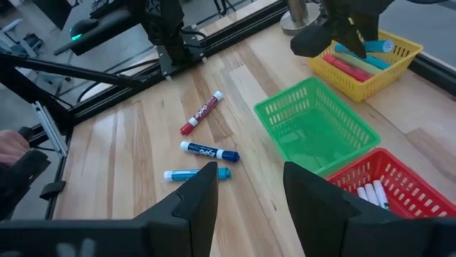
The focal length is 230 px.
[INFO] left or right from the fingertips to the red basket located at (399, 187): Right.
[INFO] fingers-to-red basket located at (399, 187) vertical offset, tool frame: 3.8 inches down.
